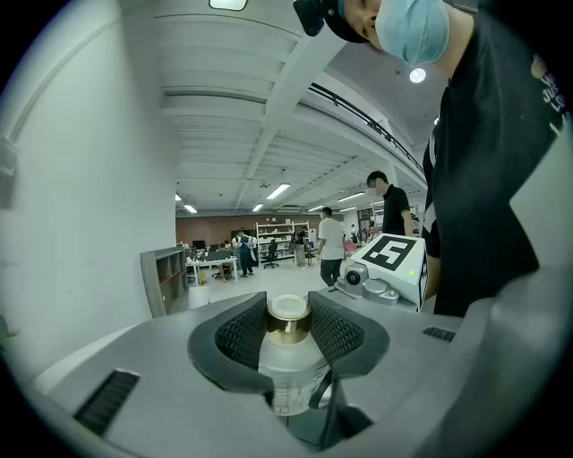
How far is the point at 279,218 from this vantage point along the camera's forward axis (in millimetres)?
5806

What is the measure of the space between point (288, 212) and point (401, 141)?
5.158m

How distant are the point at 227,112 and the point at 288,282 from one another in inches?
160.42

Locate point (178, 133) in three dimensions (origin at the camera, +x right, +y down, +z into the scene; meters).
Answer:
(-1.636, -1.411, 1.468)

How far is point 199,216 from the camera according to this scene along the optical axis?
4887 mm

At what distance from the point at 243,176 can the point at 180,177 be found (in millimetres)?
1649

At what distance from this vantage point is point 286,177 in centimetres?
376.5

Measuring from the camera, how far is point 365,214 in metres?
5.202

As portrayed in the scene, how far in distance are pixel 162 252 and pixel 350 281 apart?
1.751 metres

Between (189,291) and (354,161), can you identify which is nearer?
(189,291)

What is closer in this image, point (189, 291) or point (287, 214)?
point (189, 291)

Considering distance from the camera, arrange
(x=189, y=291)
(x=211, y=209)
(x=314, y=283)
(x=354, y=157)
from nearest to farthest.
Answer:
(x=189, y=291) → (x=354, y=157) → (x=314, y=283) → (x=211, y=209)

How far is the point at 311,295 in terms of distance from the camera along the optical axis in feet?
0.308

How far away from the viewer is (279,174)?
3570mm

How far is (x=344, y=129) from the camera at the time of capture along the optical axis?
170.8 centimetres

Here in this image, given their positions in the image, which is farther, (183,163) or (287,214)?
(287,214)

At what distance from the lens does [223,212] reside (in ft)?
16.774

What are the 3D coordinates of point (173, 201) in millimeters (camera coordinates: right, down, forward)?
(-1728, -383, 1683)

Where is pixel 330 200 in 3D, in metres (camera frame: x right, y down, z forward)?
(1.756, -1.048, 5.221)

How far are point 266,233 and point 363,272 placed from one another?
5391 millimetres

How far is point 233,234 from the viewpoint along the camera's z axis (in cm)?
532.0

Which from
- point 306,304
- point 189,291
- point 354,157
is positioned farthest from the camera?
point 354,157

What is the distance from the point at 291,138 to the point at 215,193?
3309 mm
